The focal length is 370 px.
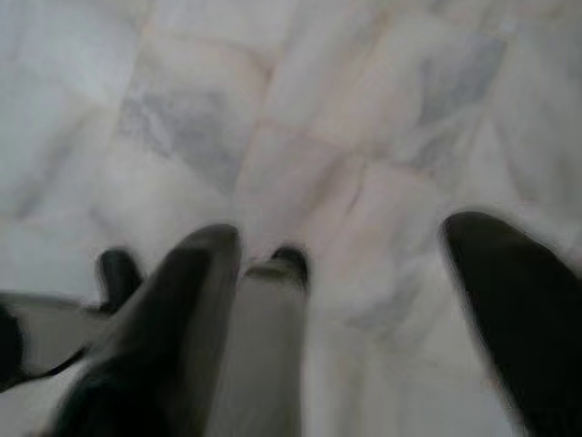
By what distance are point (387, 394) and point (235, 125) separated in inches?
21.28

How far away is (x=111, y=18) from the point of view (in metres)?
0.68

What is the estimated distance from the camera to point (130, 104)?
66.9 cm

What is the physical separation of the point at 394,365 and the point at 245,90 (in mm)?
547

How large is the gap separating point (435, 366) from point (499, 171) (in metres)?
0.35

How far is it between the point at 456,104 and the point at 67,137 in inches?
27.59

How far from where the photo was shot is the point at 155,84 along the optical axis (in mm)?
664

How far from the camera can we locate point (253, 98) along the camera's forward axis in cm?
64.9

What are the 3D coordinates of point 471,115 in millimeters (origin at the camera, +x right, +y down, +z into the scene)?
(308, -168, 618)

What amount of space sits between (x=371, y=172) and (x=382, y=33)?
24.0cm

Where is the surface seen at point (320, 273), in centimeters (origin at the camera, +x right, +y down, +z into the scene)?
(5.5, 10.4, 64.4)

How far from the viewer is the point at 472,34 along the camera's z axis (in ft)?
2.02

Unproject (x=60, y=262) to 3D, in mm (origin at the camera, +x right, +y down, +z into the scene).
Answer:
(-427, 90, 684)

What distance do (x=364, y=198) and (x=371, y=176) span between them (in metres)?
0.04

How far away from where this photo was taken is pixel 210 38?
2.148ft

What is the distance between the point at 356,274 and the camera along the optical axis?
63.7 centimetres

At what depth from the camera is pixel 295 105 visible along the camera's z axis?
2.111 feet

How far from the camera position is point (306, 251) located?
0.65m
